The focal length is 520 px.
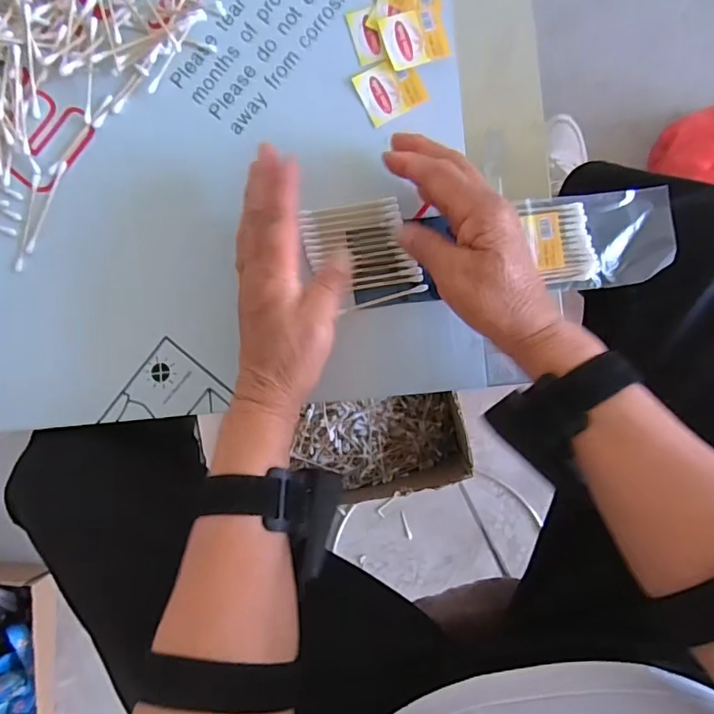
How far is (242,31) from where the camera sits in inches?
15.00

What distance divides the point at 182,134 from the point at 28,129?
115 millimetres

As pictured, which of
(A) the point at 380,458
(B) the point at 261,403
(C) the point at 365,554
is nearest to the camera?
(B) the point at 261,403

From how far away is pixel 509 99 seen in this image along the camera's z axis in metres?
0.373

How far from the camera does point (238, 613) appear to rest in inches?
10.28

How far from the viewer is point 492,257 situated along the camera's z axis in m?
0.284

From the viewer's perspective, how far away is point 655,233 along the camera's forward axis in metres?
0.361

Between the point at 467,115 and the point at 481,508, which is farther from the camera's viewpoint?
the point at 481,508

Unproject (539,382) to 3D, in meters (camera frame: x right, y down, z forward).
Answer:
(0.102, 0.014, 0.294)

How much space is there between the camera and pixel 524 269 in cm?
28.9

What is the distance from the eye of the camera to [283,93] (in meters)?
0.380

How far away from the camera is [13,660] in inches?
31.38

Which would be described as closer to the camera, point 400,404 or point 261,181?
point 261,181

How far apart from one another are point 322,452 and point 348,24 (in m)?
0.525

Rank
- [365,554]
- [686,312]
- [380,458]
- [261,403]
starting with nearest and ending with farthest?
[261,403] → [686,312] → [380,458] → [365,554]

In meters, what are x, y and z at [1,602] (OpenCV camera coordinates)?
(-0.543, 0.374, 0.796)

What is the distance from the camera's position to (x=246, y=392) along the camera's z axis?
31.1 cm

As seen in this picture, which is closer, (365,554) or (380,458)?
(380,458)

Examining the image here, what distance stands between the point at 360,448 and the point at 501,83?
1.632 ft

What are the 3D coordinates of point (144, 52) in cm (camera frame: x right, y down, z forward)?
(-15.4, -22.0, 37.8)

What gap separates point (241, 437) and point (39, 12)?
1.128 feet

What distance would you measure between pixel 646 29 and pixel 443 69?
70.9 cm

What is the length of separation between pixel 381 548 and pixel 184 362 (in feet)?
1.815
